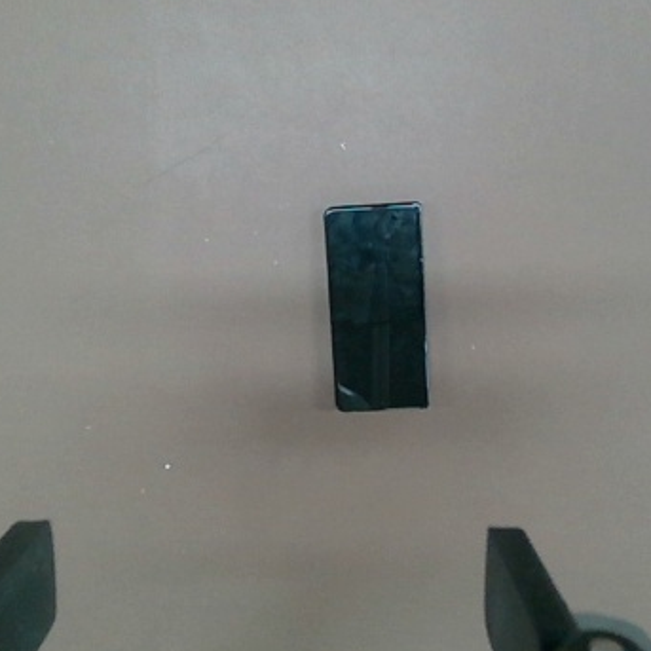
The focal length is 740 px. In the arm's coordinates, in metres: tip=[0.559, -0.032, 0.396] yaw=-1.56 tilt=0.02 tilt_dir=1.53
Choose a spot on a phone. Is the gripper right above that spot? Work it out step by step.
Phone: pixel (378, 308)
Spot straight below the gripper: (317, 294)
Offset right in the image ≈ 0.047 m
Offset up in the image ≈ -0.011 m
Image right, in the arm's axes = (cos(yaw), sin(yaw)) = (cos(-1.56), sin(-1.56)) = (0.011, -1.000)
Image up, in the arm's axes = (-sin(yaw), cos(yaw)) = (1.000, 0.011)
Move = offset right × image right + offset up × image up = 0.047 × (0.011, -1.000) + (-0.011) × (1.000, 0.011) = (-0.010, -0.047) m
Goal = tip + move = (0.559, -0.032) + (-0.010, -0.047) = (0.549, -0.079) m
Length of the move = √((-0.010)² + (-0.047)²) = 0.048 m
Lined up (within 0.02 m)? 0.048 ≥ 0.02, so no
